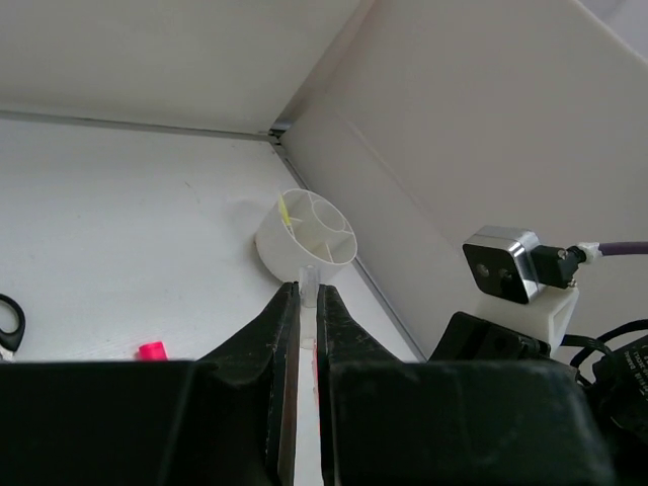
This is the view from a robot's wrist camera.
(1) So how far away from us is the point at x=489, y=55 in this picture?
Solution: 25.8 inches
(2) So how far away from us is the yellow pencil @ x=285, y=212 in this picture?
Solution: 22.7 inches
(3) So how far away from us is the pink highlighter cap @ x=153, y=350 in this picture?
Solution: 16.6 inches
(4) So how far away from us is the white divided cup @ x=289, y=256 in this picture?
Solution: 22.7 inches
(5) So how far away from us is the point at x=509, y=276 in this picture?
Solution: 9.1 inches
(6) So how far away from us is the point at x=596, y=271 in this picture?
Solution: 24.4 inches
